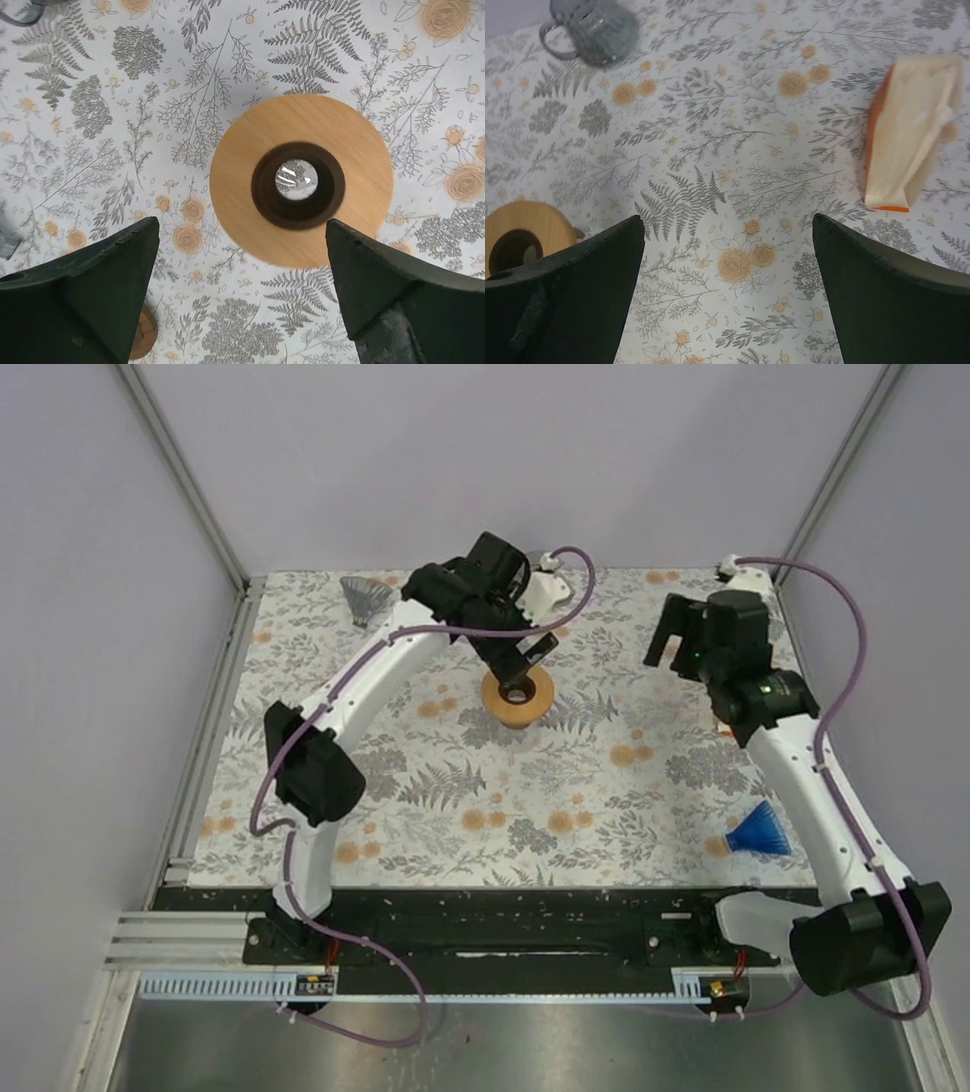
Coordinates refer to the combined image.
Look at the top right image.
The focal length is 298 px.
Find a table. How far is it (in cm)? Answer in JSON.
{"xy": [712, 99], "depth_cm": 44.2}
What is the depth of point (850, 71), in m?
0.411
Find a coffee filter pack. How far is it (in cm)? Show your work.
Position in the image: (910, 129)
Endpoints: (869, 207), (936, 54)
Size in the image = √((936 - 869)² + (207 - 54)²) = 167 px
Real size ≈ 17.3 cm
Depth = focal length × real size / size in the image = 298 × 17.3 / 167 = 30.9 cm
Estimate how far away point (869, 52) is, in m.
0.411
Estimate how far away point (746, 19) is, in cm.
45.4
